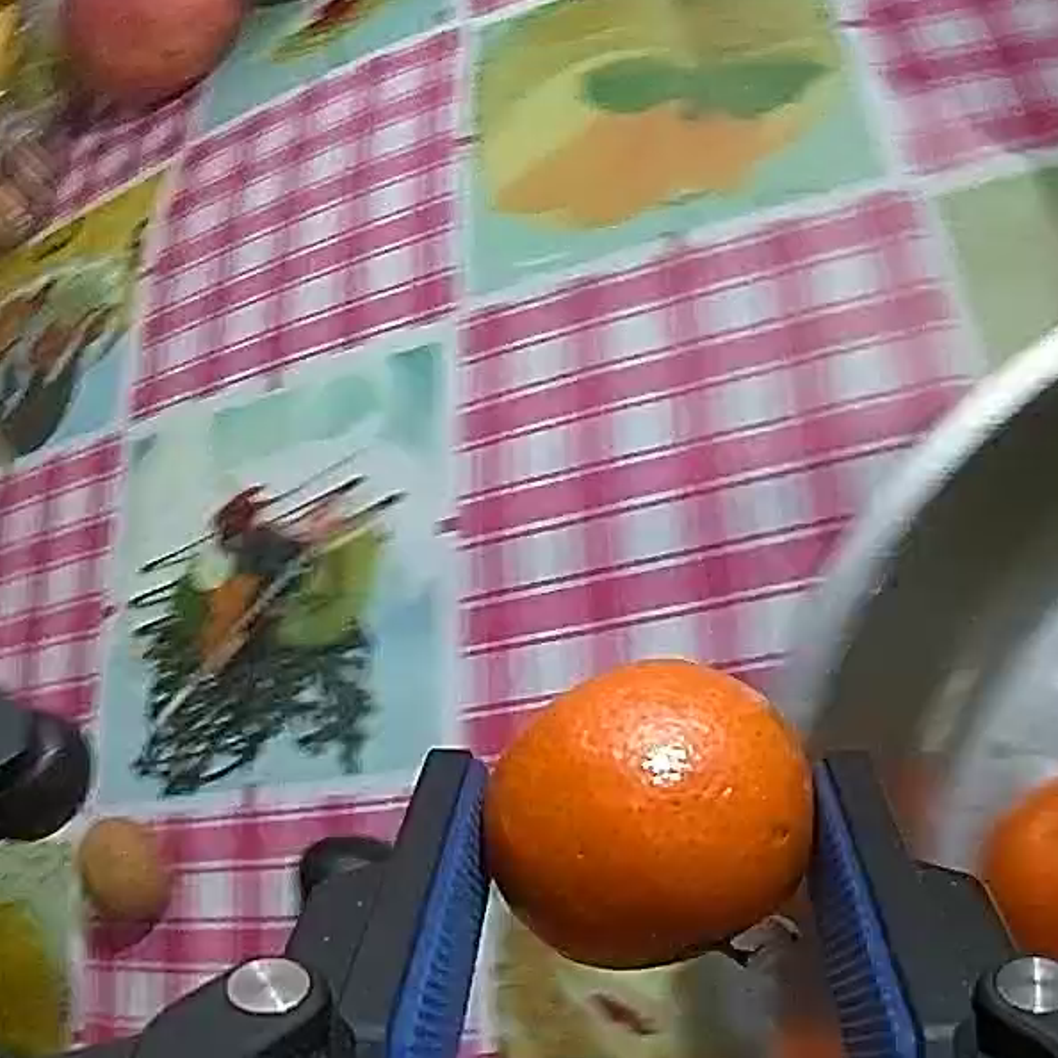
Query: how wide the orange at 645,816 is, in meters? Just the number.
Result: 0.03
